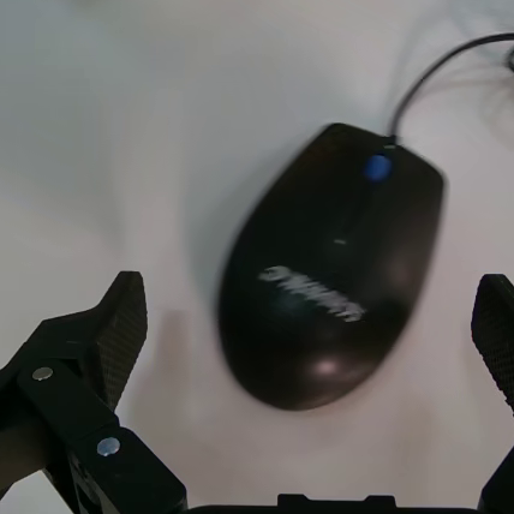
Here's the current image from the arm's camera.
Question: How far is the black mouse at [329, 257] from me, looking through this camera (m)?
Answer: About 0.163 m.

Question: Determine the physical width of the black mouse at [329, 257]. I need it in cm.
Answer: About 6.1 cm.

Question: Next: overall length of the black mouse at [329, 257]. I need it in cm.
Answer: About 10.0 cm.

